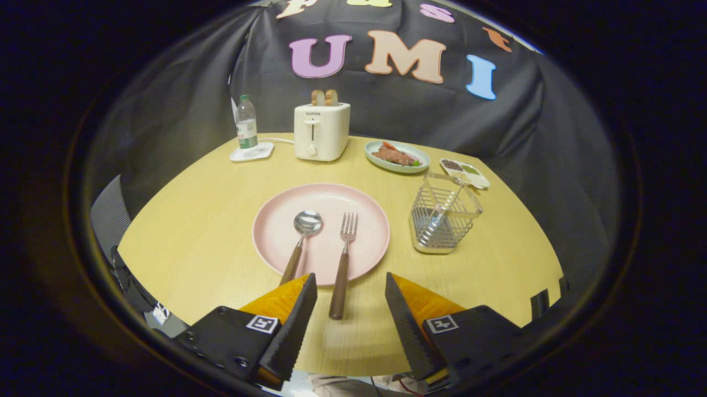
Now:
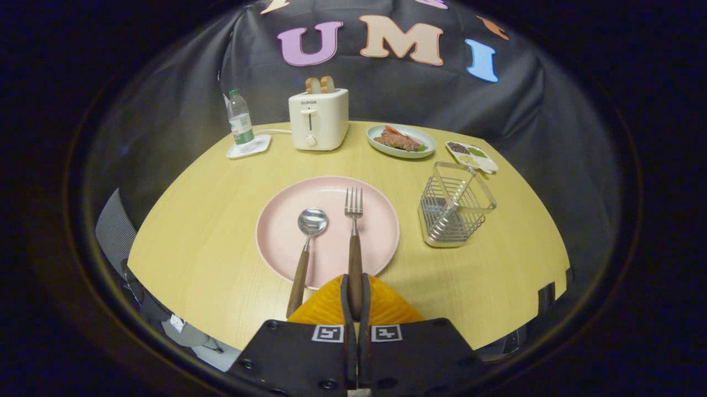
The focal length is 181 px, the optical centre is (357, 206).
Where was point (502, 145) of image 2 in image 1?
[496, 164]
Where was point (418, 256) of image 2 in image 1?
[407, 261]
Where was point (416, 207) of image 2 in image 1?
[407, 216]
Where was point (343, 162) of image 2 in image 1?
[340, 173]
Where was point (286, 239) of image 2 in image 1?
[280, 237]
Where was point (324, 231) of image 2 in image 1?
[318, 232]
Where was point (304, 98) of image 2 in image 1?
[309, 109]
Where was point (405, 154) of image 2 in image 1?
[400, 169]
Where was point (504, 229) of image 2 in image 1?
[493, 240]
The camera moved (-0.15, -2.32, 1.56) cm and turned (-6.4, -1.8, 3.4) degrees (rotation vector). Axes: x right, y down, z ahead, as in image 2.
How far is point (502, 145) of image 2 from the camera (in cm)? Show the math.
Match in image 1: (496, 164)
Lens distortion: too large to triangulate
Estimated depth ≈ 64.3 cm
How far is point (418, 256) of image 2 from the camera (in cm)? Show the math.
Match in image 1: (407, 261)
Lens distortion: too large to triangulate
Estimated depth ≈ 24.1 cm
